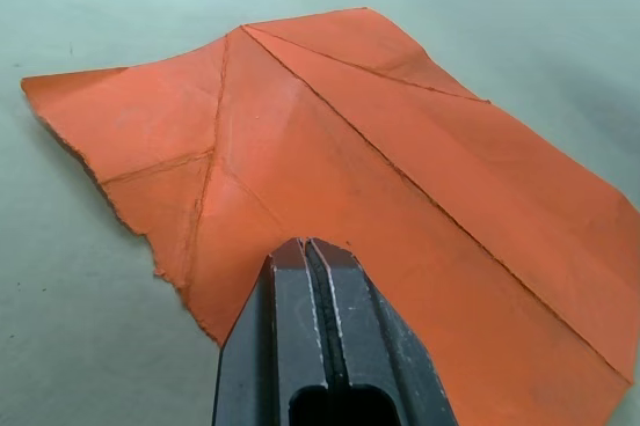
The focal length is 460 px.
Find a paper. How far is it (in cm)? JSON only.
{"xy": [317, 125], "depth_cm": 12.9}
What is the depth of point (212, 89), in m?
0.13
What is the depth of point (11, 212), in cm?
9.9
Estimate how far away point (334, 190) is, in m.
0.12
